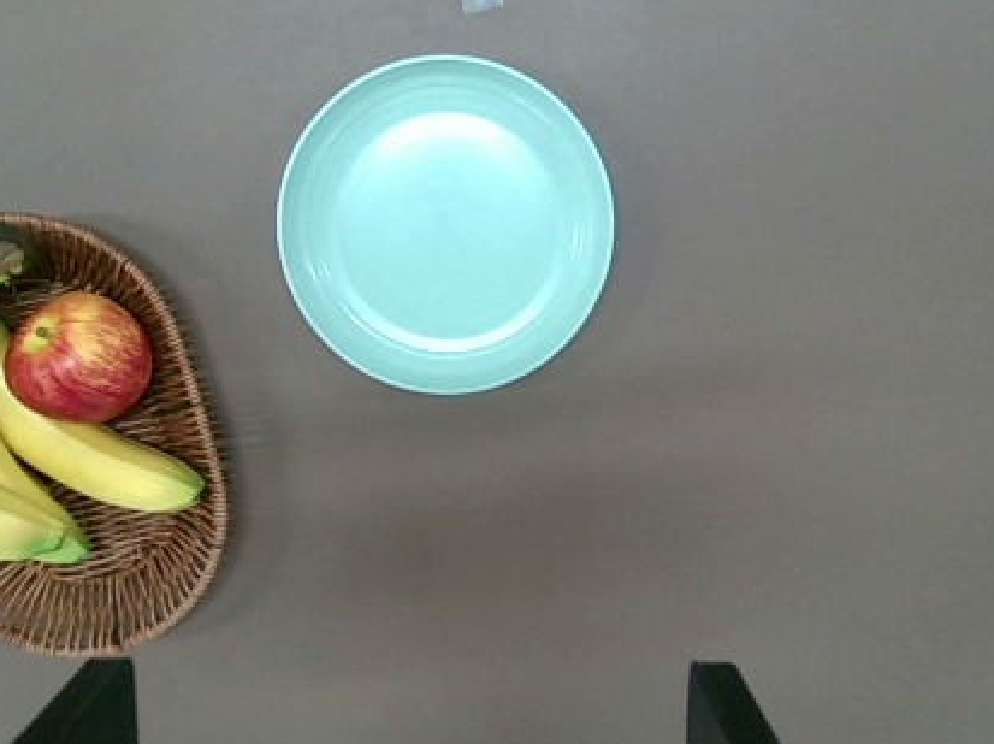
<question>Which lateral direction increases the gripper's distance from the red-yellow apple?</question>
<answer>right</answer>
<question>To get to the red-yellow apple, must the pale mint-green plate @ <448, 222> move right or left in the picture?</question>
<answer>left</answer>
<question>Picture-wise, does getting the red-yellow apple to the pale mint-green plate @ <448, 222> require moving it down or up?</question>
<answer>up</answer>
